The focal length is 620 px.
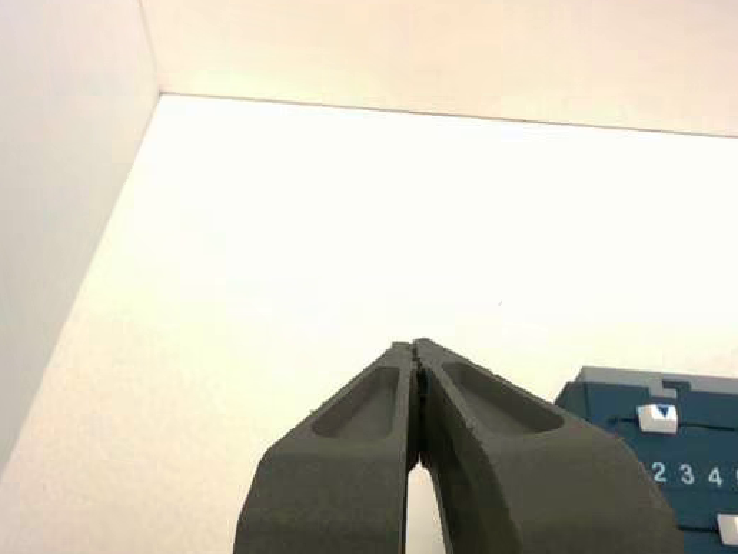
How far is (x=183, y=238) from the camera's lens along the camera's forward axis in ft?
1.739

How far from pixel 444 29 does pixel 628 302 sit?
0.288 m

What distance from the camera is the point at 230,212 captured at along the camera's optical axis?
1.795ft

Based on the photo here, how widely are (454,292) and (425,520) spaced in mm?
178

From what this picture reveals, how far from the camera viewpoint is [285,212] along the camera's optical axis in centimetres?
54.8

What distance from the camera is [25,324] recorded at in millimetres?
429

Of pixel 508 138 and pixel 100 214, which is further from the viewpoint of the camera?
pixel 508 138

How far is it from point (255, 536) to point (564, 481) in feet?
0.123

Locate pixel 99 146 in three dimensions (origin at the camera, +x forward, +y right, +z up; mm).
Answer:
(511, -224, 108)

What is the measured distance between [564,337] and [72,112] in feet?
1.355

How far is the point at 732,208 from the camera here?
0.558 meters

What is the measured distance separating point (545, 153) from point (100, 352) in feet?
1.408

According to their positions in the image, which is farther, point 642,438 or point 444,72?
point 444,72

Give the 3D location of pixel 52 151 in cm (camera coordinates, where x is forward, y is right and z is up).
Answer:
(44.2, -22.7, 9.1)

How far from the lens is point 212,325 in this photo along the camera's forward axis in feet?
1.585

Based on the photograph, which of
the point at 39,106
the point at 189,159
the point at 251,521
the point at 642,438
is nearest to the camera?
the point at 251,521

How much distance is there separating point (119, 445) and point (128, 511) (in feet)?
0.150

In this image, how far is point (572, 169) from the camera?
581 millimetres

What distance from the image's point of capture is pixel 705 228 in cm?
54.3

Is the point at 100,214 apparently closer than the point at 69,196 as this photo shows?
No

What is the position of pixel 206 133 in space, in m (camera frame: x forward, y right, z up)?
(0.602, -0.158, 0.140)

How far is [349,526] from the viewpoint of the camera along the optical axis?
0.232 feet

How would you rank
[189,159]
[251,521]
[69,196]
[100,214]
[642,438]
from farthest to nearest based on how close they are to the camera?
[189,159], [100,214], [69,196], [642,438], [251,521]
